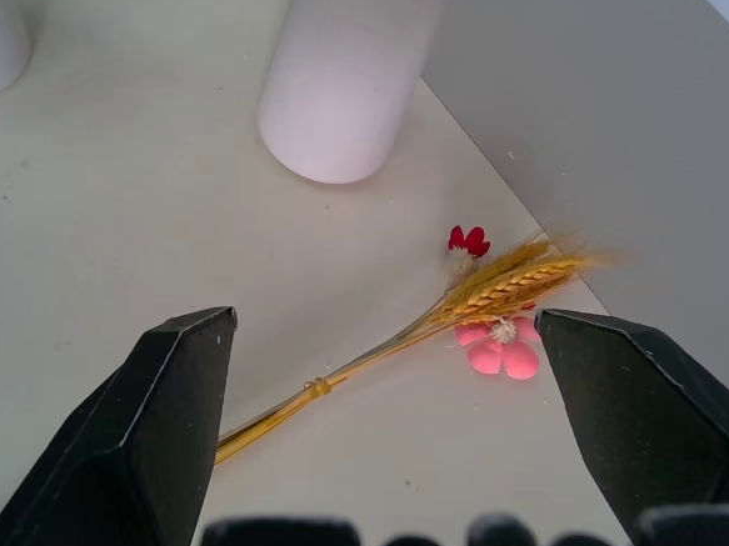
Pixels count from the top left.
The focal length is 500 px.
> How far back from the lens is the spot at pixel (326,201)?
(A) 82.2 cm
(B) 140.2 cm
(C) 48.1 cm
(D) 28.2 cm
D
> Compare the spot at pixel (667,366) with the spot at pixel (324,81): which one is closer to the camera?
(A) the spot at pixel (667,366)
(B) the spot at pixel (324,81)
A
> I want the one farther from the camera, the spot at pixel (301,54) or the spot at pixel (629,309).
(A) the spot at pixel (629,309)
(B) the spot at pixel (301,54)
A
